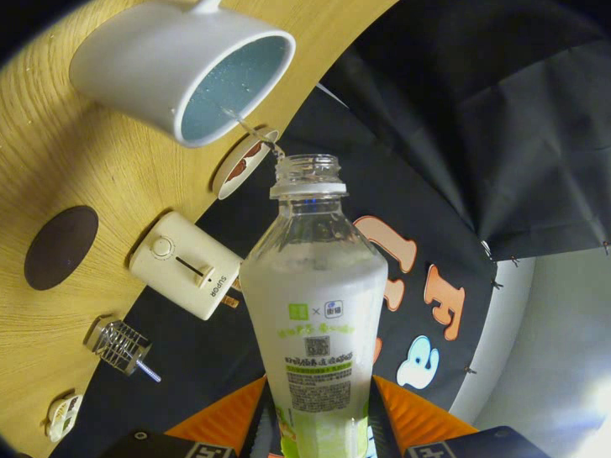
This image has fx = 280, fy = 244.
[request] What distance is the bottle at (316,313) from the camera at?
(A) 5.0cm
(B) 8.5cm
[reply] B
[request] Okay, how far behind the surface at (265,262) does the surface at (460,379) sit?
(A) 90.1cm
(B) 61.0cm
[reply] A
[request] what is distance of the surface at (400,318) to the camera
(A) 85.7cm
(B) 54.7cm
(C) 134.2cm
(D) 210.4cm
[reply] A
